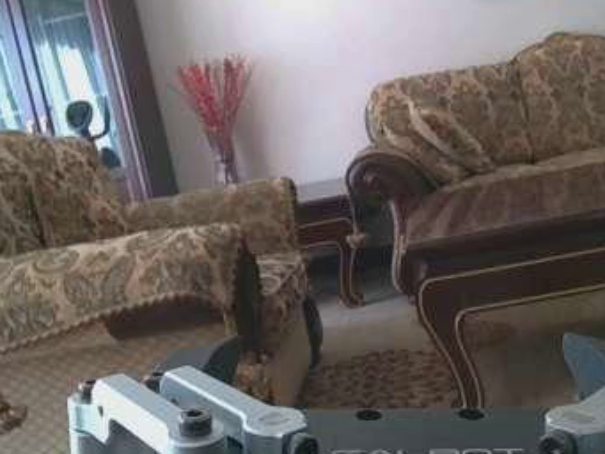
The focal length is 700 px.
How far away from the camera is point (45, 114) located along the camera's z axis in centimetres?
354.6

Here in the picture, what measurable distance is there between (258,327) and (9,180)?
78.4 cm

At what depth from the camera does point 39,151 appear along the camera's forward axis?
7.076ft

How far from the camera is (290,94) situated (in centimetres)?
376.1

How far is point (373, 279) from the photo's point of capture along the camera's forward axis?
11.466 ft

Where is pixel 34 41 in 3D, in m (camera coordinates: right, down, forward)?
(-1.308, -0.914, 3.512)

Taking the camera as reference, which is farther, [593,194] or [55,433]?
[593,194]

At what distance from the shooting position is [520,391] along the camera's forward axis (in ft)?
6.309

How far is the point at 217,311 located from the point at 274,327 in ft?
1.253

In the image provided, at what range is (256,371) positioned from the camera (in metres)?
1.471

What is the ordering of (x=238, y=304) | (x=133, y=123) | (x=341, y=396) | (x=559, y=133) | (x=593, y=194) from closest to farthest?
(x=238, y=304) < (x=593, y=194) < (x=341, y=396) < (x=559, y=133) < (x=133, y=123)

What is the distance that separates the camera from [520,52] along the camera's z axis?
344.1cm

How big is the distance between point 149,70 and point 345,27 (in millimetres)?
1075

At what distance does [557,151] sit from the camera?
128.61 inches

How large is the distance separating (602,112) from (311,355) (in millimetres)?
1897

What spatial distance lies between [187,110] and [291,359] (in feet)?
6.926

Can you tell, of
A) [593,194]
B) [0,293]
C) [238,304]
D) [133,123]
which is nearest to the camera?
[0,293]

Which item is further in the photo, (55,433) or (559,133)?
(559,133)

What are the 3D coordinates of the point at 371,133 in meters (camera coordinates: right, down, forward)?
(0.348, -0.465, 3.457)

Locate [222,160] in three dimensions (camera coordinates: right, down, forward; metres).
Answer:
(-0.408, -0.349, 3.684)

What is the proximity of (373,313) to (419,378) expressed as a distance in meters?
0.780

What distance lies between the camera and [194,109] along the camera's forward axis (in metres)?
3.855

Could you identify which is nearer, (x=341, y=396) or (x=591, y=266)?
(x=591, y=266)
